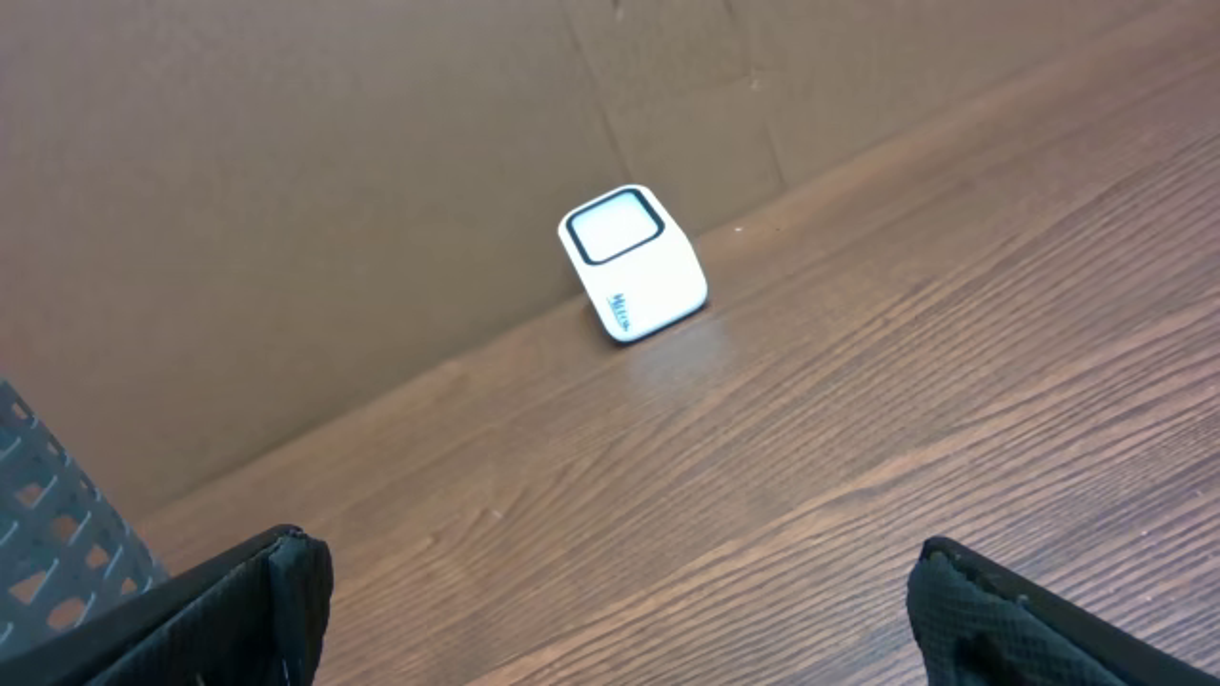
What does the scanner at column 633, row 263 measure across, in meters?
Approx. 0.092 m
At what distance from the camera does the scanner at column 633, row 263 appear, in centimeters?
Approx. 48.5 cm
